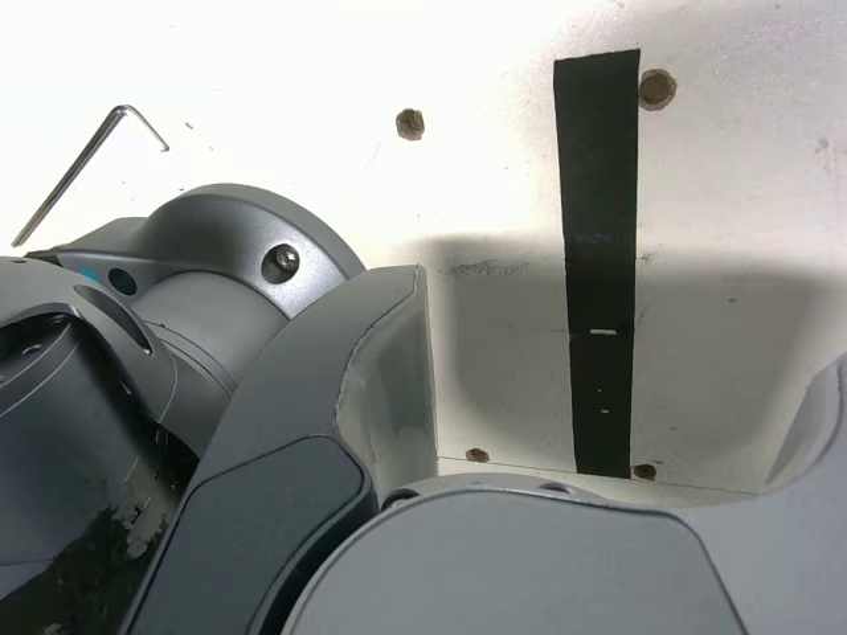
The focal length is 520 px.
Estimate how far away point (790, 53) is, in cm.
11.3
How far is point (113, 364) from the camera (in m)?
0.116
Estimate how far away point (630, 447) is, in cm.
18.9
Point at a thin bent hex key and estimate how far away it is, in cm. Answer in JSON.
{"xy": [76, 169], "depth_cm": 19.5}
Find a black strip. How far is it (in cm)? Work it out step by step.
Pixel: (602, 265)
Edges: (566, 262), (636, 264)
Size in the image = √((636 - 566)² + (264 - 262)²) = 70 px
True size ≈ 2.0 cm
Depth = focal length × true size / size in the image = 520 × 2.0 / 70 = 14.9 cm
